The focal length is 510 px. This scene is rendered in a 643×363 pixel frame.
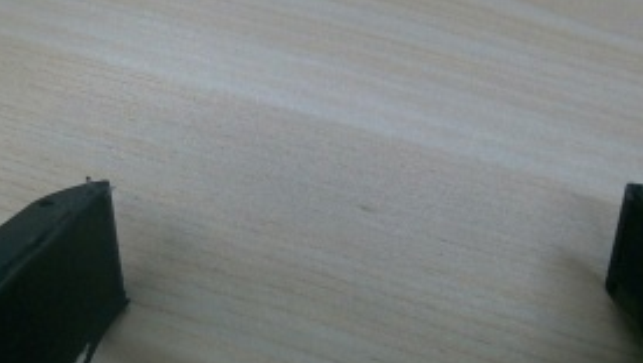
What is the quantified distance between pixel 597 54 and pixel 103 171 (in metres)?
0.119

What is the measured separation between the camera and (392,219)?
0.343ft

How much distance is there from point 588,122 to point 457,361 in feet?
0.205

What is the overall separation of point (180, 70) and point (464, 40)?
7.0 centimetres

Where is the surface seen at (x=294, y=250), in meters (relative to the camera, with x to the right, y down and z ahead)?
(-0.005, 0.014, 0.102)

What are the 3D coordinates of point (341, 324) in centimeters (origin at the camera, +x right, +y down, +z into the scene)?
(0.4, 2.7, 9.6)

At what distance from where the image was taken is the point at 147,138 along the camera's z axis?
112 mm

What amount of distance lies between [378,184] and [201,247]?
39 millimetres

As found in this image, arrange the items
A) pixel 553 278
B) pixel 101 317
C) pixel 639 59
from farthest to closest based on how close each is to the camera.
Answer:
pixel 639 59
pixel 553 278
pixel 101 317

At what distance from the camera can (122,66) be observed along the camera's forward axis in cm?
12.1

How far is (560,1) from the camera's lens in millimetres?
130

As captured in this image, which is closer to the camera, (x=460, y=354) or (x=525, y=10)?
(x=460, y=354)

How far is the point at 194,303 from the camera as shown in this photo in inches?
3.82

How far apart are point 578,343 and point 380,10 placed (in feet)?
0.287

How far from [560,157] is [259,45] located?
0.244 ft

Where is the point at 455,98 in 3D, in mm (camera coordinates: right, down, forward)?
(31, -19, 117)

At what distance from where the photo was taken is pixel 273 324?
0.095 m

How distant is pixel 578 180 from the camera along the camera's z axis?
0.356 feet

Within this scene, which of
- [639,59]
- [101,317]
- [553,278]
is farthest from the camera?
[639,59]

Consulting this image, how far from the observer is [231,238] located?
0.337 ft

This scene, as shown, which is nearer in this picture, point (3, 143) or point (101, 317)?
point (101, 317)

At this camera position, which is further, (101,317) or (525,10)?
(525,10)

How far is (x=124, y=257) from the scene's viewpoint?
0.331 ft
